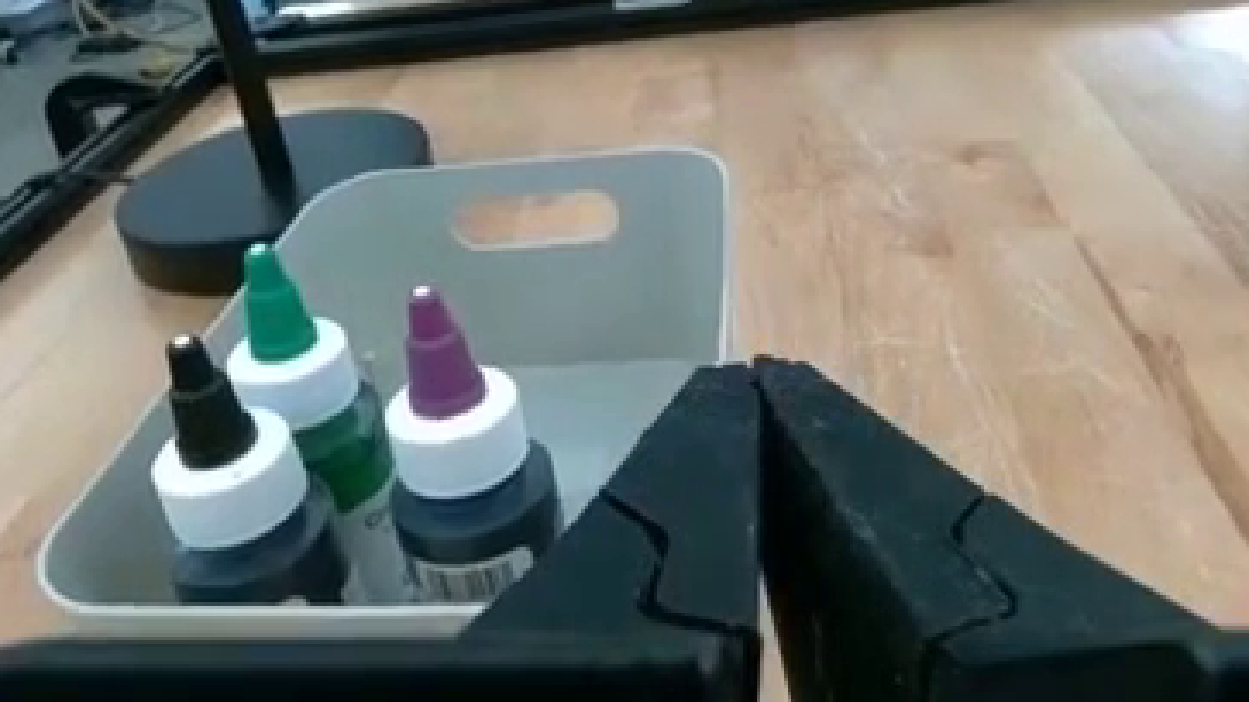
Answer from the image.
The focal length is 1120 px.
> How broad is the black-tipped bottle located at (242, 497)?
2.7 centimetres
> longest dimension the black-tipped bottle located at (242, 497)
4.7 centimetres
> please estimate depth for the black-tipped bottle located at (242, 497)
21.5 centimetres
